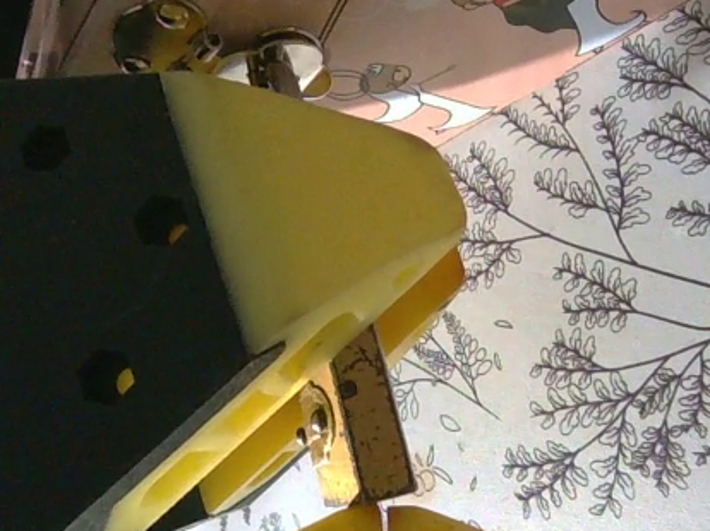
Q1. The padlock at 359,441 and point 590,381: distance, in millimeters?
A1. 56 millimeters

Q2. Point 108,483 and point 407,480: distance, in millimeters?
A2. 38 millimeters

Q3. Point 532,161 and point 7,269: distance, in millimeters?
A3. 104 millimeters

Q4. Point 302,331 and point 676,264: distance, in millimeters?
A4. 73 millimeters

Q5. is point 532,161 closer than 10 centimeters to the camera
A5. no

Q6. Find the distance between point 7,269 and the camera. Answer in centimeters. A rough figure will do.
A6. 7 centimeters

